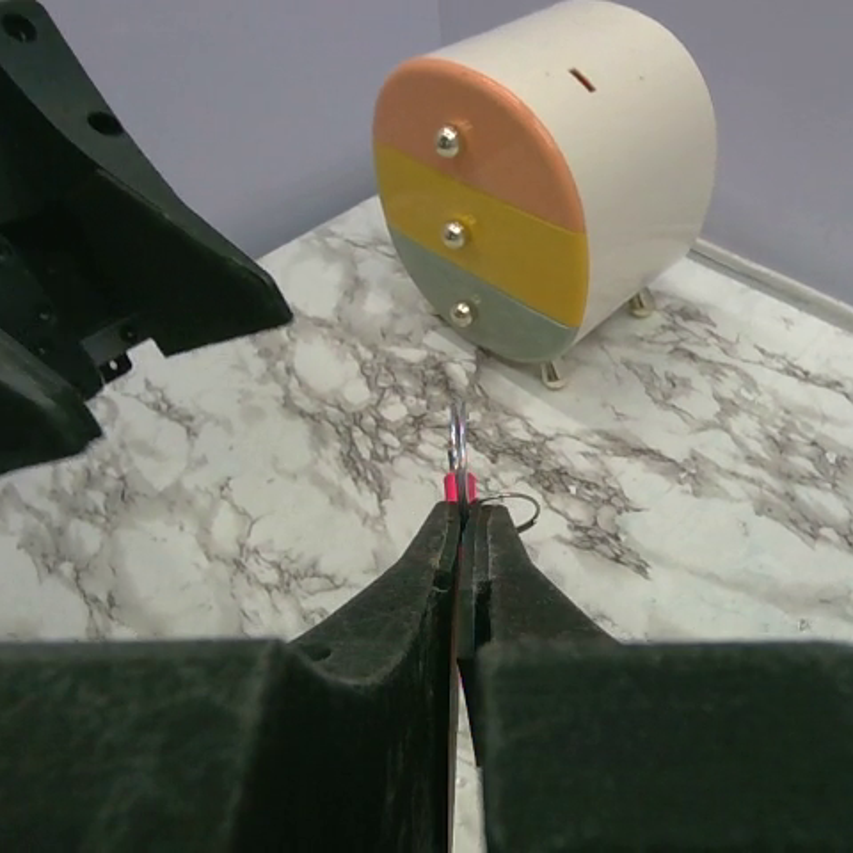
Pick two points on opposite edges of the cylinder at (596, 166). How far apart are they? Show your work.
Physical size: about 27.9 cm
Endpoints: (393, 242), (714, 122)
Size in the image = sqrt((714 - 393)^2 + (242 - 122)^2) = 343 px
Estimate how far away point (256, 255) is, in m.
0.81
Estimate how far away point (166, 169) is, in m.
0.69
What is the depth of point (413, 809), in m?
0.07
